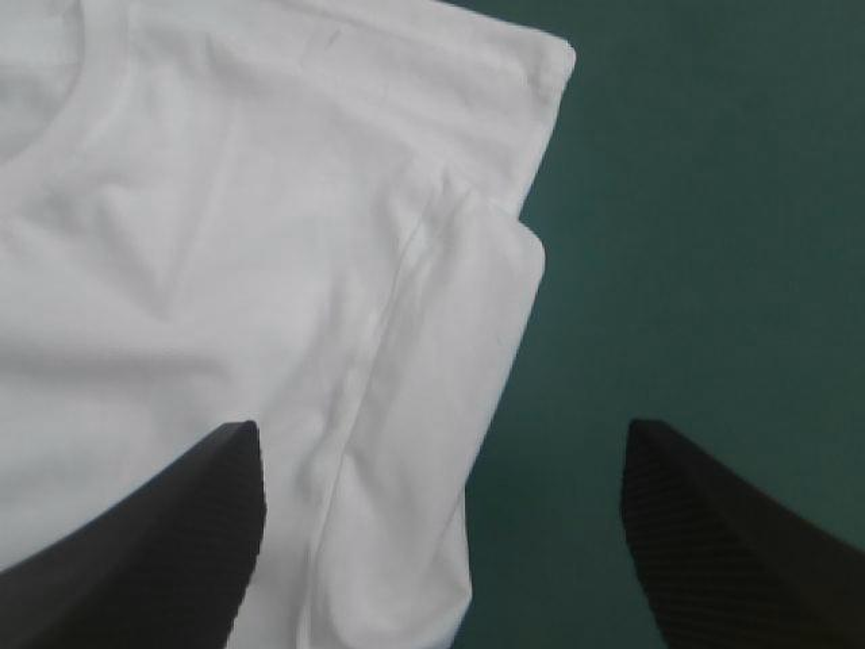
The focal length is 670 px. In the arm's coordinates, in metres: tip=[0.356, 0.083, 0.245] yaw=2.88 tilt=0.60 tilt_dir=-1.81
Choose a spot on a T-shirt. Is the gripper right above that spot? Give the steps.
T-shirt: pixel (262, 196)
Where the gripper would land: (435, 460)
Offset right in the image ≈ -0.080 m
Offset up in the image ≈ 0.114 m
Image right, in the arm's axes = (cos(yaw), sin(yaw)) = (cos(2.88), sin(2.88)) = (-0.966, 0.259)
Image up, in the arm's axes = (-sin(yaw), cos(yaw)) = (-0.259, -0.966)
Move = offset right × image right + offset up × image up = -0.080 × (-0.966, 0.259) + 0.114 × (-0.259, -0.966) = (0.048, -0.131) m
Target = tip + move = (0.356, 0.083) + (0.048, -0.131) = (0.404, -0.048) m
Distance to move = √(0.048² + (-0.131)²) = 0.140 m
Lined up (within 0.02 m)? 0.140 ≥ 0.02, so no
